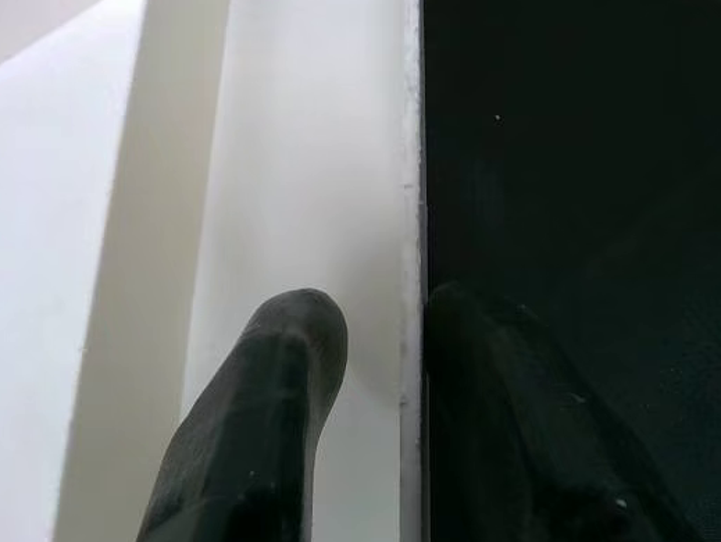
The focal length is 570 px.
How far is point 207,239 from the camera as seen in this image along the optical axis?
0.17m

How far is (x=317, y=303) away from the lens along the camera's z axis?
8.9 centimetres

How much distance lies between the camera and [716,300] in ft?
0.41

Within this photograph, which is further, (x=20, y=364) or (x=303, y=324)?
(x=20, y=364)

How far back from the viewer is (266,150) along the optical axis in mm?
173

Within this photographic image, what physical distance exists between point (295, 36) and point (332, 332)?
134mm

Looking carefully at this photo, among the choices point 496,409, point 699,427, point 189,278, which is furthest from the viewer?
point 189,278

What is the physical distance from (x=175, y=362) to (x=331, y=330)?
0.08 m

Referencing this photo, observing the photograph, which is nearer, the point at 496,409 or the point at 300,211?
the point at 496,409

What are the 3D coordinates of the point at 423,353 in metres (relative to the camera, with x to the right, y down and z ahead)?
(0.010, 0.013, 0.092)

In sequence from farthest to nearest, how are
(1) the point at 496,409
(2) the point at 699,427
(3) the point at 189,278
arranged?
(3) the point at 189,278 > (2) the point at 699,427 > (1) the point at 496,409

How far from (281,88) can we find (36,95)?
9.8 centimetres

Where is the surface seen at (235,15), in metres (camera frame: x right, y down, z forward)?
(-0.044, -0.090, 0.194)

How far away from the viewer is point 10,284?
6.93 inches

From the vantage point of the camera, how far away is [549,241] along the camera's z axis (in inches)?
5.38

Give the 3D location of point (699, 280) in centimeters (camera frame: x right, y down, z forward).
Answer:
(7.5, 0.2, 12.8)

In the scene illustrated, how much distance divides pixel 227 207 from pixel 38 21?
11.6 centimetres

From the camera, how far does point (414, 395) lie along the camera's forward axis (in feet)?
0.30

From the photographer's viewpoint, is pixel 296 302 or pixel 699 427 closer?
pixel 296 302

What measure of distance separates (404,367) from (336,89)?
0.11 metres

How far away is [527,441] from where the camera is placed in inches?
2.50

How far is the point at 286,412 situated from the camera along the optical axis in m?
0.07

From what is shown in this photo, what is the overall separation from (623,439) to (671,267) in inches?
3.24
